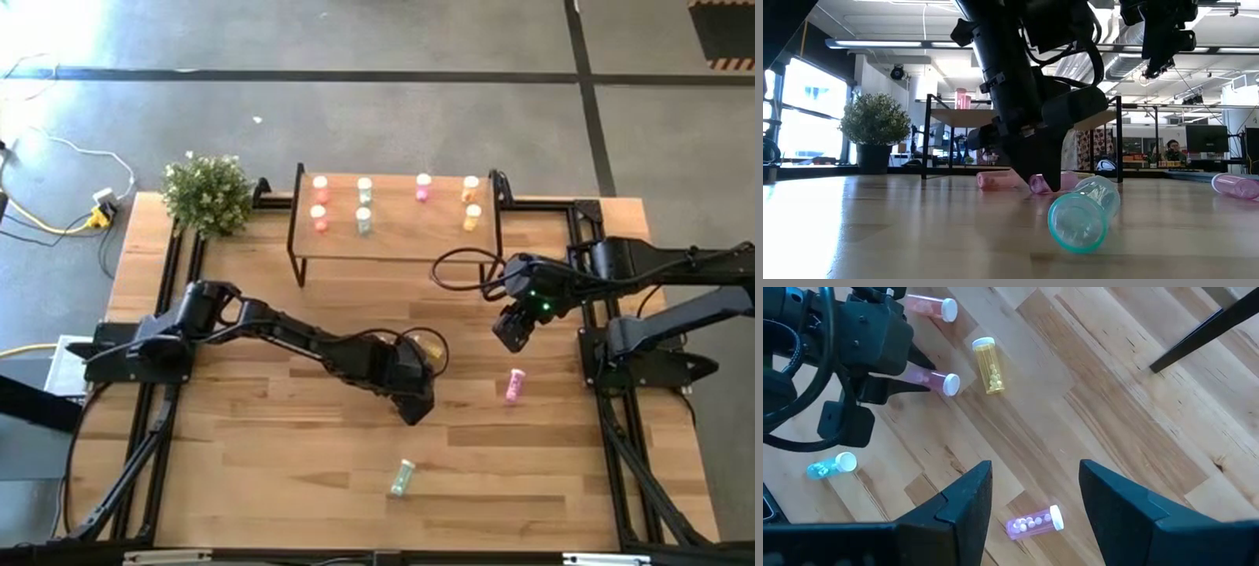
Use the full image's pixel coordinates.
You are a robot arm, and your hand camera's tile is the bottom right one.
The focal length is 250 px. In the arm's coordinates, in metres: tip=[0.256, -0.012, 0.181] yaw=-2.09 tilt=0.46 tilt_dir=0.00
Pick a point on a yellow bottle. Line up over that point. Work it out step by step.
Yellow bottle: pixel (988, 365)
Where the gripper would land: (1064, 446)
Gap right in the image ≈ -0.091 m
Gap up in the image ≈ 0.100 m
Image right, in the arm's axes = (cos(yaw), sin(yaw)) = (cos(-2.09), sin(-2.09)) = (-0.496, -0.868)
Image up, in the arm's axes = (-sin(yaw), cos(yaw)) = (0.868, -0.496)
Move = gap right × image right + gap up × image up = -0.091 × (-0.496, -0.868) + 0.100 × (0.868, -0.496) = (0.132, 0.029) m
New position = tip + move = (0.256, -0.012) + (0.132, 0.029) = (0.388, 0.017) m
Length of the move = √(0.132² + 0.029²) = 0.135 m
Already lined up (within 0.02 m)? 0.135 ≥ 0.02, so no
